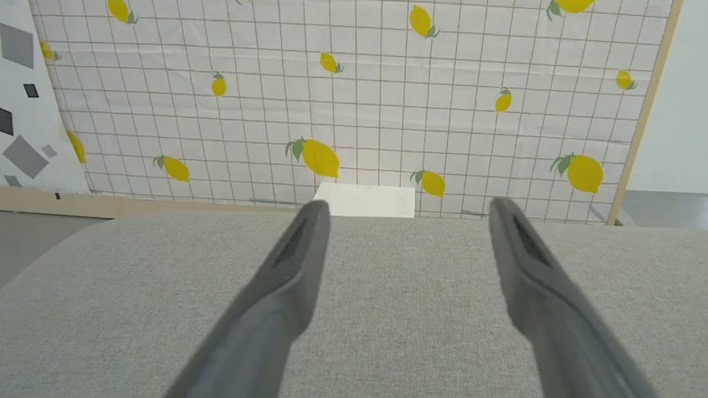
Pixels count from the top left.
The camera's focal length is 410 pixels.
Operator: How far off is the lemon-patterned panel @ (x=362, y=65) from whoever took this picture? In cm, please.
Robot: About 79.3 cm.
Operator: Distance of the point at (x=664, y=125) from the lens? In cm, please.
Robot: About 93.2 cm.
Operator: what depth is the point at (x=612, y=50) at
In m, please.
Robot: About 0.713 m.
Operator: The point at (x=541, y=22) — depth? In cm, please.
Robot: About 70.9 cm.
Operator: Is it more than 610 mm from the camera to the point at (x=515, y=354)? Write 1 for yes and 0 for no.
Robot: 0
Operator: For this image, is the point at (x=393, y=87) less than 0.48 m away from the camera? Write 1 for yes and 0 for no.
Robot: 0
